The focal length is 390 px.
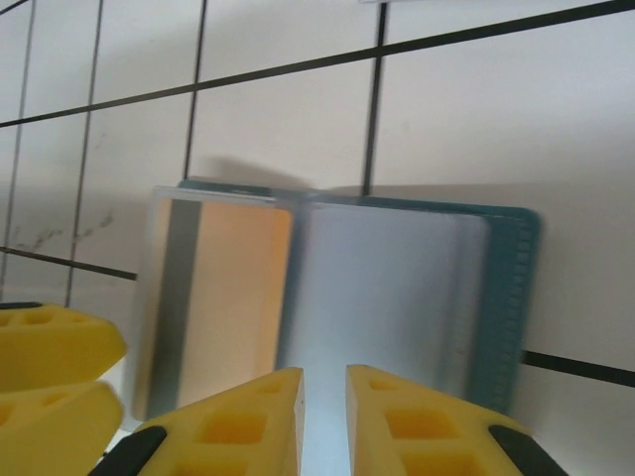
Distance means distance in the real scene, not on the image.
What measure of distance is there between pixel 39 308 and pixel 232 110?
0.382ft

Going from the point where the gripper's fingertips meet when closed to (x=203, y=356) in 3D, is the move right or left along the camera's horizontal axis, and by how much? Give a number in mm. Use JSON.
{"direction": "left", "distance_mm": 44}

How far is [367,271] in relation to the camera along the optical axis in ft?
0.411

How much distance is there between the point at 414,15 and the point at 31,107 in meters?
0.295

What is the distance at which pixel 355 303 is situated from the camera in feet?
0.415

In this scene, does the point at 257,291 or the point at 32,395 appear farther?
the point at 257,291

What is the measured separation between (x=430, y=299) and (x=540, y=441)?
0.050 metres

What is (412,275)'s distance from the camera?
11.7 centimetres

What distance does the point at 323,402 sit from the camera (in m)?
0.131

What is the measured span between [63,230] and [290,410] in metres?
0.249

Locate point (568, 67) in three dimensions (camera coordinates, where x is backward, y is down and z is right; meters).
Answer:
(-0.111, -0.050, 0.072)

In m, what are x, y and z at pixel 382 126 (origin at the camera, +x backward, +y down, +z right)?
(-0.140, -0.042, 0.023)

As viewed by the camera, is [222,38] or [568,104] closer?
[568,104]

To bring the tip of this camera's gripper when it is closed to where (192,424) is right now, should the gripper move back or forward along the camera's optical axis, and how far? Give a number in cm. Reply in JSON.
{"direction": "back", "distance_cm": 2.8}

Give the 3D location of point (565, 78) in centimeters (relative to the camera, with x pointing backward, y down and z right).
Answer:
(-11.2, -4.7, 7.1)

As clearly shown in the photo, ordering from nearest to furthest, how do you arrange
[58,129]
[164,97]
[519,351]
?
[519,351]
[164,97]
[58,129]

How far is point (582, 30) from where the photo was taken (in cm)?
11.0

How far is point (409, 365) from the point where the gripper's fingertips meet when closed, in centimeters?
3.4

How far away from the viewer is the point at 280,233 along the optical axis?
135 mm

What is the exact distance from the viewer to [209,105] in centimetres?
18.9

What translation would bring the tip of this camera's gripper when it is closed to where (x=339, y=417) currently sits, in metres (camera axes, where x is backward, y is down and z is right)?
(-0.035, 0.023, 0.005)

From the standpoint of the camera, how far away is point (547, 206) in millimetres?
112

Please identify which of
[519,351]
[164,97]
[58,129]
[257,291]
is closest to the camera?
[519,351]

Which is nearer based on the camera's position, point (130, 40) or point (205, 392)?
point (205, 392)

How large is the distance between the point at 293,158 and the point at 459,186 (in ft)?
0.223

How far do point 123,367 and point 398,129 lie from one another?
0.185 meters

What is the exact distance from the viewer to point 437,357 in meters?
0.111
